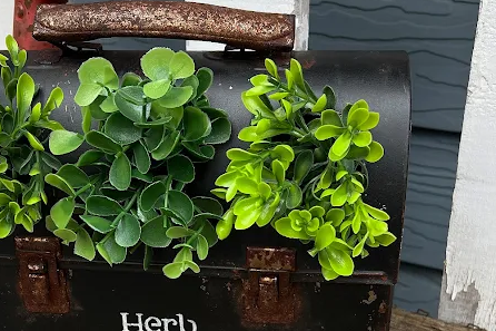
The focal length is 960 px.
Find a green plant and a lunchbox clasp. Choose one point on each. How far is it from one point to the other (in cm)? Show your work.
Green plant: pixel (139, 162), depth ≈ 47.0 cm
Lunchbox clasp: pixel (269, 286), depth ≈ 50.0 cm
Difference in the image plane ≈ 9.4 cm
Depth difference = 50.0 - 47.0 = 3.0 cm
Total distance = sqrt(difference in the image plane^2 + depth difference^2) = sqrt(9.4^2 + 3.0^2) = 9.9 cm
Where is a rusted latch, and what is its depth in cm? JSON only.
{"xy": [41, 275], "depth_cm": 52.5}
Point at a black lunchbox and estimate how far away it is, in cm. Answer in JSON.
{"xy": [229, 288], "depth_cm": 51.2}
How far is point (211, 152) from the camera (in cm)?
47.7
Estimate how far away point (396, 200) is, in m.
0.48
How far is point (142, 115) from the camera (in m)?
0.47
